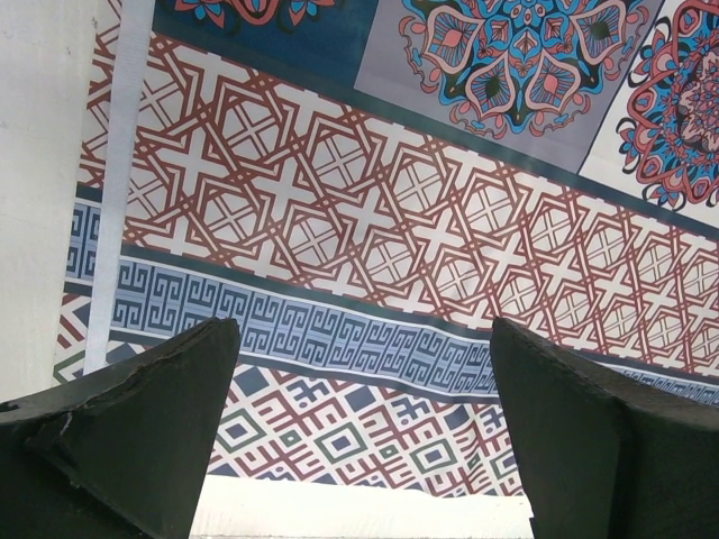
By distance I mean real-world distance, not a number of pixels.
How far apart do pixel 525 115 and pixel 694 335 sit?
0.20m

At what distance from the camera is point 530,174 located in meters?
0.20

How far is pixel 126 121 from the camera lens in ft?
0.54

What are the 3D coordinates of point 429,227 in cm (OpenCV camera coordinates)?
(3.3, -2.2, 20.9)

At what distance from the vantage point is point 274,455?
10.08 inches

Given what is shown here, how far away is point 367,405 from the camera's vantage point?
0.829ft

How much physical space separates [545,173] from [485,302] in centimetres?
7.1

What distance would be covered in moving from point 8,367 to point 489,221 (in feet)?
0.77

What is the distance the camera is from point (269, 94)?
171 millimetres

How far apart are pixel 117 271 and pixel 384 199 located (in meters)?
0.12

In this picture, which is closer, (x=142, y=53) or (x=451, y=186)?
(x=142, y=53)

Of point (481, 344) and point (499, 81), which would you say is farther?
point (481, 344)

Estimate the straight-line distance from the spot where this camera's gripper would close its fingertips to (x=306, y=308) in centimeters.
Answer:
7.2

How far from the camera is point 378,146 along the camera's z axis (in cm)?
18.6

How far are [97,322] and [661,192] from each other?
0.930 feet

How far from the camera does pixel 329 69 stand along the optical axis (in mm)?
170

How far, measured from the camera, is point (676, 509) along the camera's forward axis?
2.44 inches

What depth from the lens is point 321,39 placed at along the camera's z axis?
0.543ft

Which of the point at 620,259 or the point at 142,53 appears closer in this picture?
the point at 142,53

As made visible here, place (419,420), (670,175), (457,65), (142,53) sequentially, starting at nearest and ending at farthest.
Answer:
(142,53), (457,65), (670,175), (419,420)

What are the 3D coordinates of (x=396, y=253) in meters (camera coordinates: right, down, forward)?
(0.017, -0.010, 0.211)

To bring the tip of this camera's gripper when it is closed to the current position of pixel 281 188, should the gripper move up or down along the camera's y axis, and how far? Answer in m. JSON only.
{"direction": "up", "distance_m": 0.055}

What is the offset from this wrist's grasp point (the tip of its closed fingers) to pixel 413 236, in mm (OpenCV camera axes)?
(25, -36, 60)

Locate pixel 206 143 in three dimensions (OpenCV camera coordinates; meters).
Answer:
(-0.061, -0.052, 0.174)

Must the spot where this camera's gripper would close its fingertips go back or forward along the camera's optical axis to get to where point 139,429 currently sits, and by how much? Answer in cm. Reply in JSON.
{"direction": "back", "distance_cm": 6.1}

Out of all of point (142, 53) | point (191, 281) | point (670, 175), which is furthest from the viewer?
point (670, 175)

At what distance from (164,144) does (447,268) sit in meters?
0.14
